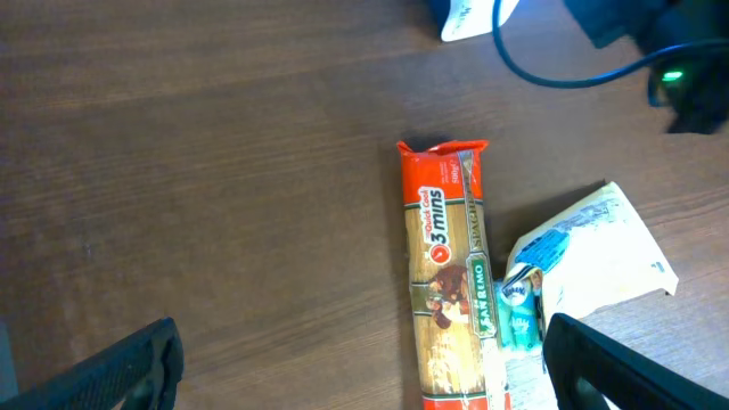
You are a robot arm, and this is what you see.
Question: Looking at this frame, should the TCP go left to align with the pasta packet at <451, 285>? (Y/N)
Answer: N

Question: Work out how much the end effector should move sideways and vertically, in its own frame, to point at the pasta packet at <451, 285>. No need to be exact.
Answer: 8 cm to the right and 15 cm down

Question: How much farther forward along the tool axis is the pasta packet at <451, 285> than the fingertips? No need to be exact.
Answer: 21 cm

